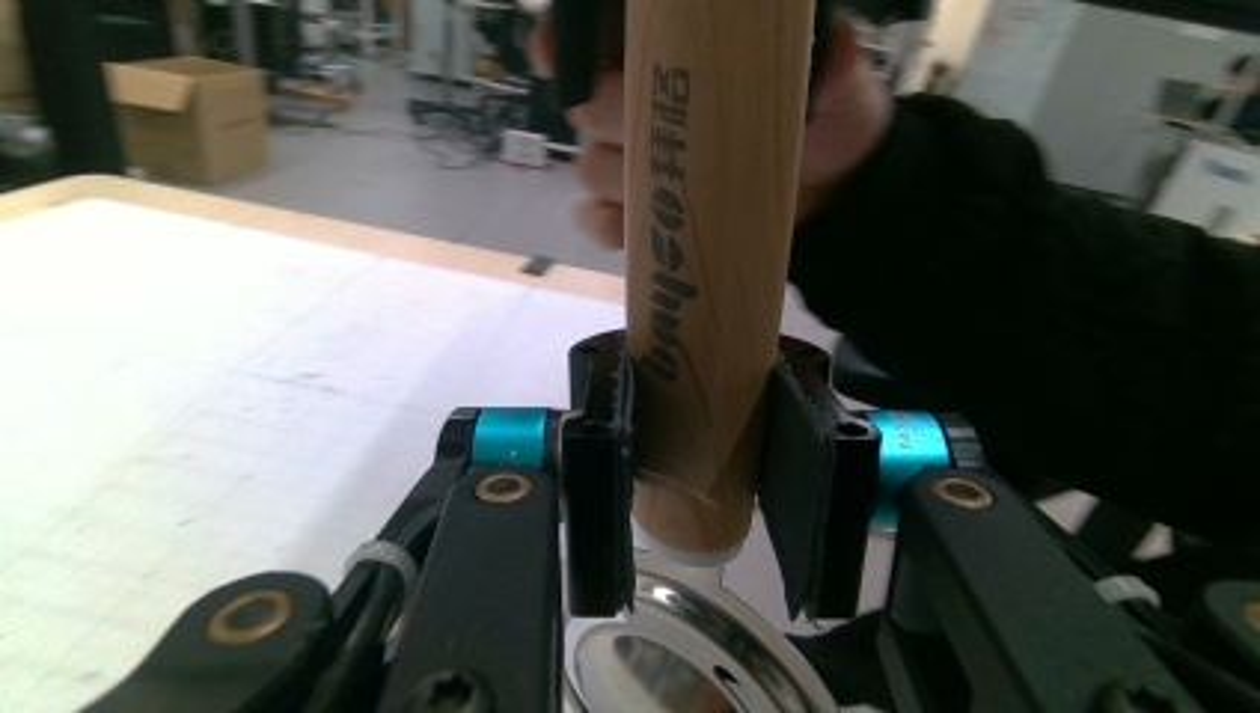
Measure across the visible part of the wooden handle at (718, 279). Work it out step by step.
Real size ≈ 2.1 cm
Edges: (628, 279), (786, 279)
Size in the image = 786 - 628 = 158 px
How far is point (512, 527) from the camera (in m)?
0.06
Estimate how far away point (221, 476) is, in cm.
29.7
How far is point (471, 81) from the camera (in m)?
3.82
